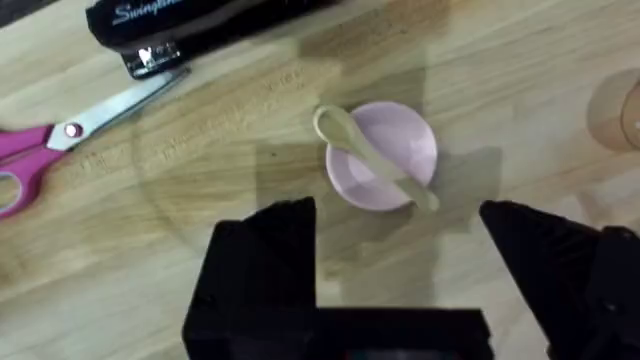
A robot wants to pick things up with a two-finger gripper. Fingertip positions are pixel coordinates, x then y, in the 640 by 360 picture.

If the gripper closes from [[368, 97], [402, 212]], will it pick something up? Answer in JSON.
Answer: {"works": true}

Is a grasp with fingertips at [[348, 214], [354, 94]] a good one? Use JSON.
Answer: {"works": true}

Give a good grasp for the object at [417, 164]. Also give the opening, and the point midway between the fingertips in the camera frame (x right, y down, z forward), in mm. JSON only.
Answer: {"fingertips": [[336, 199], [424, 111]], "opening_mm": 90, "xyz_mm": [46, -20, 267]}

